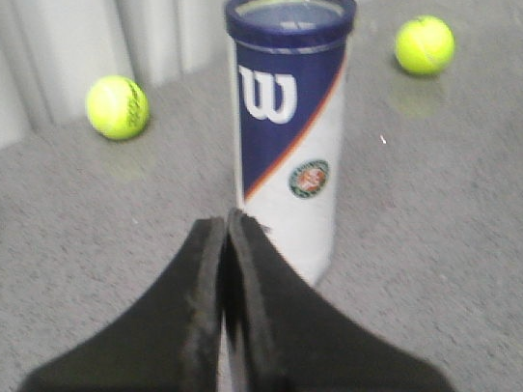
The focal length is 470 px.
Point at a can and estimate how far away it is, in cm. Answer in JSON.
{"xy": [289, 29], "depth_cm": 24.4}
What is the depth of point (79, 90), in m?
0.581
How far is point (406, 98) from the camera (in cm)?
56.7
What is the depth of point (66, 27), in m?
0.532
